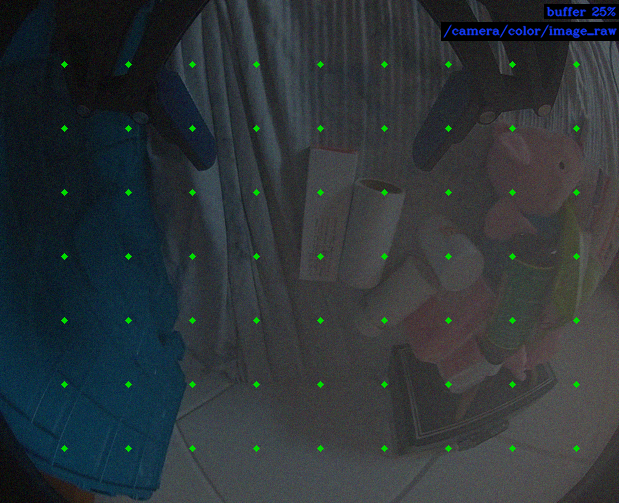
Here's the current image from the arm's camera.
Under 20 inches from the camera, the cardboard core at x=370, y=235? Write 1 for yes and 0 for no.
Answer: 1
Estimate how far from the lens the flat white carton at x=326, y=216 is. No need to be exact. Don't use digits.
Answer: nine inches
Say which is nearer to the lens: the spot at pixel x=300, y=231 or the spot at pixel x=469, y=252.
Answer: the spot at pixel x=469, y=252
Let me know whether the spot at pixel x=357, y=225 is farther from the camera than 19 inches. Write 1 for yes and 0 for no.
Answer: 0
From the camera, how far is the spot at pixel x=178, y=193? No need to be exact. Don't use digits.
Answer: nine inches
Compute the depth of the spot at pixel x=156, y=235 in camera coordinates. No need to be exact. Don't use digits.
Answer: nine inches
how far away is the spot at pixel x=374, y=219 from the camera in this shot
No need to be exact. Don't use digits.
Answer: eight inches
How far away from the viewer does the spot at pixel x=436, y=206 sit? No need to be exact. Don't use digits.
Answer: nine inches
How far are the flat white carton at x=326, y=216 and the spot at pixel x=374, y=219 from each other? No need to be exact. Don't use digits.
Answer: two inches
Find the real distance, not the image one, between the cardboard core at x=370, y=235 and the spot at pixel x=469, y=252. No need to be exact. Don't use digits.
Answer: four inches
